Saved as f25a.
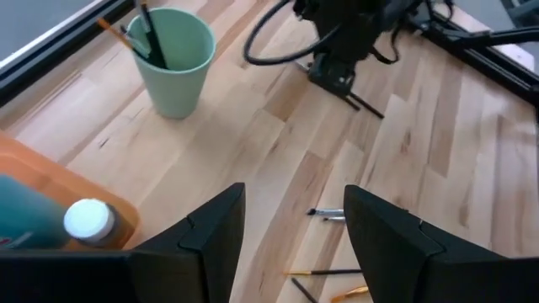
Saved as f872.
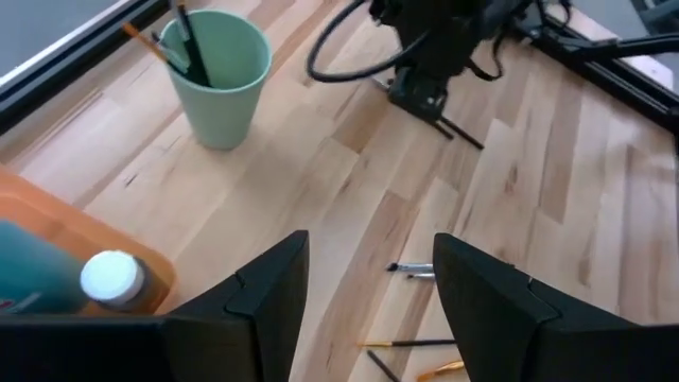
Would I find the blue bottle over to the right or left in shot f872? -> Left
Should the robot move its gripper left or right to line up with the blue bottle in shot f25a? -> Left
